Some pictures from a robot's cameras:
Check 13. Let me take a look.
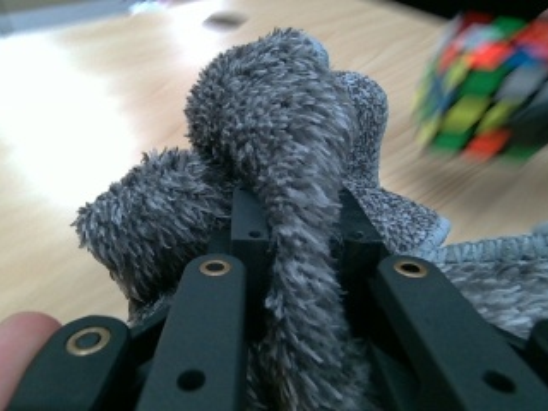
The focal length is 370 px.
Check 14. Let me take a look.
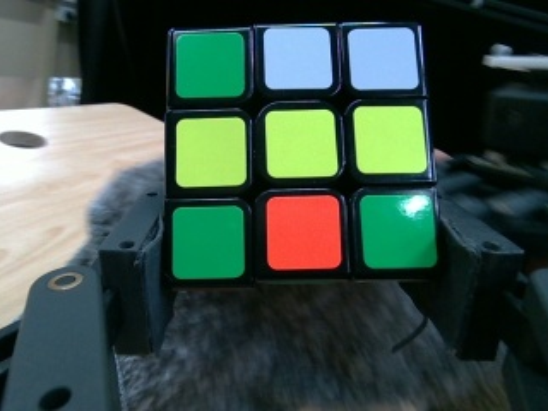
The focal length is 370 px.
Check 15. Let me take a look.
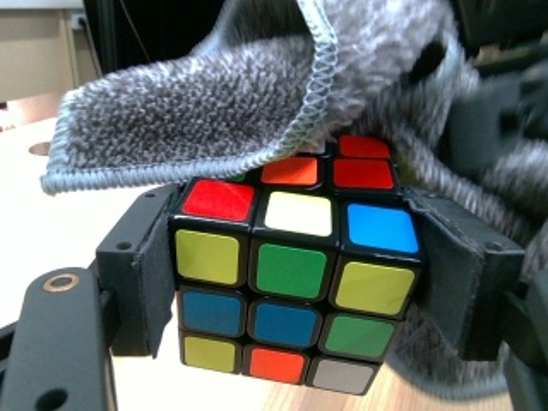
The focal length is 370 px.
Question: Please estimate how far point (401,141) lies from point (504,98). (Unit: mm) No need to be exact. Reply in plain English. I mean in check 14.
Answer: Point (401,141) and point (504,98) sit about 161 millimeters from each other.

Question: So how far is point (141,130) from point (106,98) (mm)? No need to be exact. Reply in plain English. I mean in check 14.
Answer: The actual distance between point (141,130) and point (106,98) is close to 1036 millimeters.

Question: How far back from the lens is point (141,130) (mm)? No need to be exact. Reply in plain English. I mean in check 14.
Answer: The distance between the lens and point (141,130) is 558 millimeters.

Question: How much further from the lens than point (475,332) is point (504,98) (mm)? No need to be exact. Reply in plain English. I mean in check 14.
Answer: Relative to the camera, point (504,98) is deeper than point (475,332) by 133 millimeters.

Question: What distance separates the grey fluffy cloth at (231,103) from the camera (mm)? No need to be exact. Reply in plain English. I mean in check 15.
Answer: As far as I can tell, the grey fluffy cloth at (231,103) is 106 millimeters from the camera.

